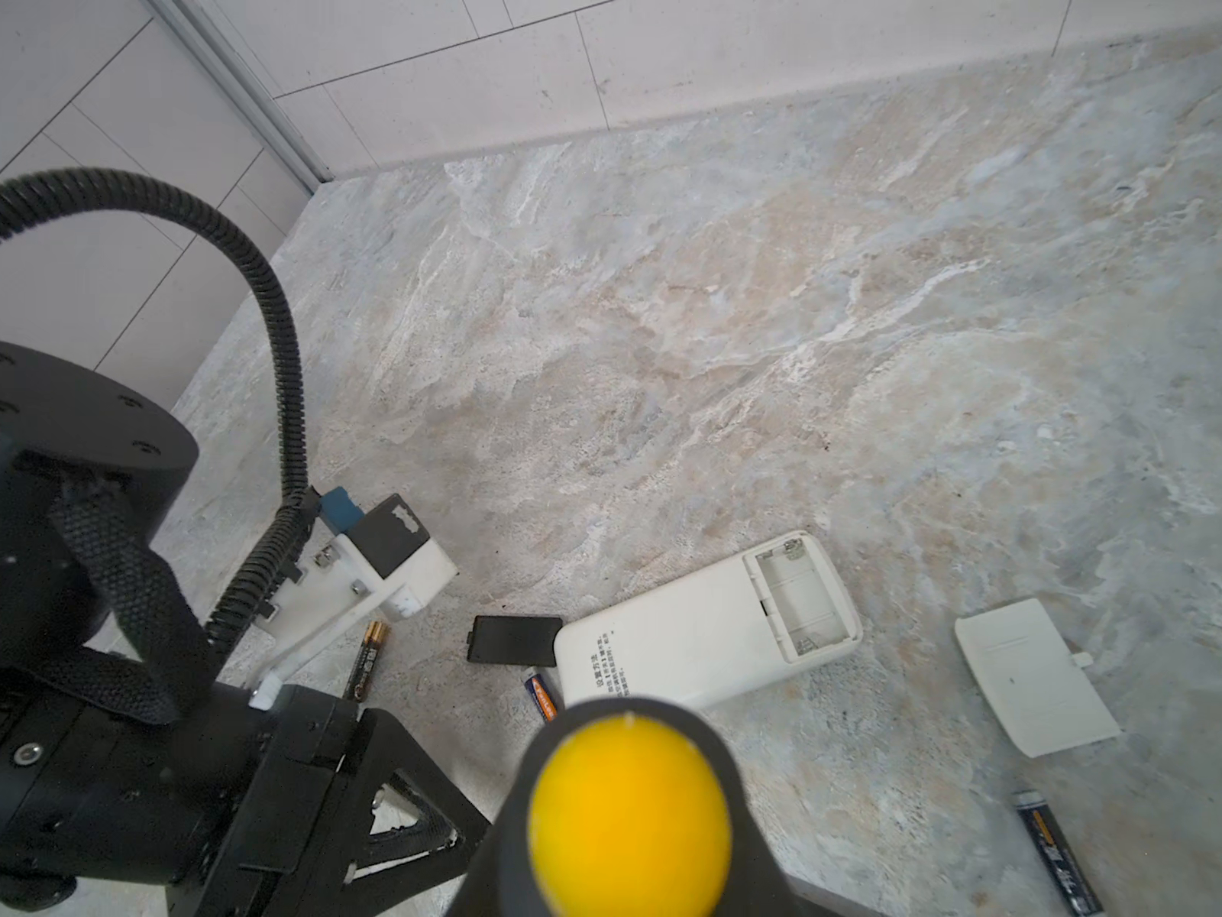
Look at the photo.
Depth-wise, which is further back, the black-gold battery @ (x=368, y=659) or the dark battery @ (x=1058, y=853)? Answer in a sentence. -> The black-gold battery is further.
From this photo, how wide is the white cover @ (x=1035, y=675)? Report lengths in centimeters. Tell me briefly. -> Looks like 4.1 centimetres.
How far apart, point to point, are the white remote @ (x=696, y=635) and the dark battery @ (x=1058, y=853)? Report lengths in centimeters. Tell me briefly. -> Approximately 13.6 centimetres.
